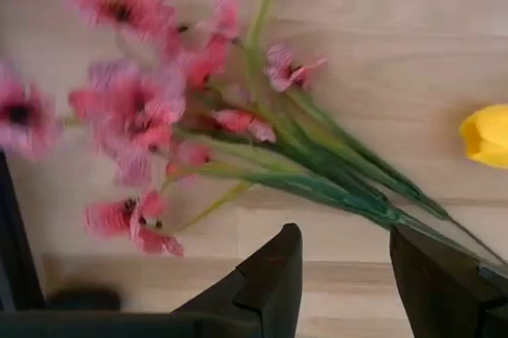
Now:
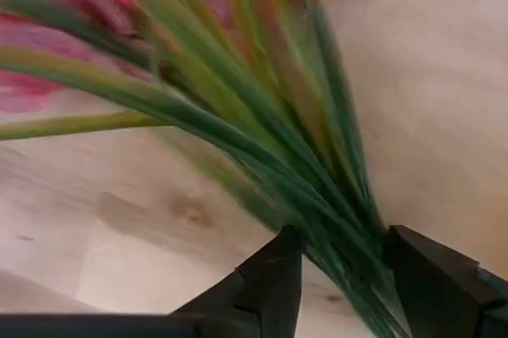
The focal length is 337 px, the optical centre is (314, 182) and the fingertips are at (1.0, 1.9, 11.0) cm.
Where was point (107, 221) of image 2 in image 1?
[244, 206]
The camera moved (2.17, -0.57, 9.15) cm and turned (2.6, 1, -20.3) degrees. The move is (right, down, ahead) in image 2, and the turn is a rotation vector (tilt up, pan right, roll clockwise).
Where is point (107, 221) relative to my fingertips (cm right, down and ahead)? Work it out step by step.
Match in image 1: (244, 206)
Lens distortion: small
With the camera's turn undone = (244, 206) rotated by (-2.6, -1, 20.3) degrees = (231, 194)
Parallax in x = 231 − 107 = 124 px
Pixels from centre = 231 − 314 = -83 px
Depth = (focal length × move right − pixels from centre × move ahead) ÷ parallax = (337 × 2.17 − (-83) × 9.15) ÷ 124 = (731.29 − (-759.45)) ÷ 124 = 1490.74 ÷ 124 = 12.0 cm
Right of the camera = (x − centre x) × depth ÷ focal length = (107 − 314) × 12.0 ÷ 337 = -7.4 cm
Down from the camera = (y − centre y) × depth ÷ focal length = (221 − 182) × 12.0 ÷ 337 = 1.4 cm
Offset = (right, down, depth) − fingertips = (-7.4, 1.4, 12.0) − (1.0, 1.9, 11.0) = (-8.4, -0.5, 1.0) cm
Between the fingers? no
